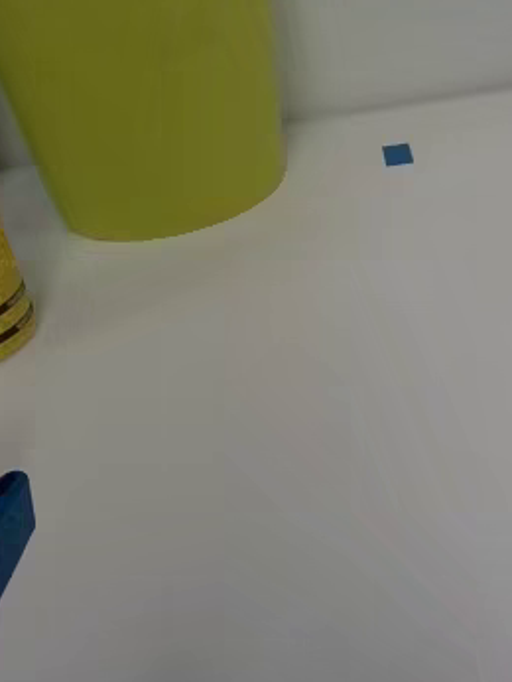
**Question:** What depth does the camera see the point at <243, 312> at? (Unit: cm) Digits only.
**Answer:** 38.5

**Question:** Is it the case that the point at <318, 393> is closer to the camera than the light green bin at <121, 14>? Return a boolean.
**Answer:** true

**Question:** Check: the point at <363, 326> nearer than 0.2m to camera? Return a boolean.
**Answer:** false

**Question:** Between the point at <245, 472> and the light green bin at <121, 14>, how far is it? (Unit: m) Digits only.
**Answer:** 0.248

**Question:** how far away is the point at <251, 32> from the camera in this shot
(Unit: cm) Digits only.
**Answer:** 43.8

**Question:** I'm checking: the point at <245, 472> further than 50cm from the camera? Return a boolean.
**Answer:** false

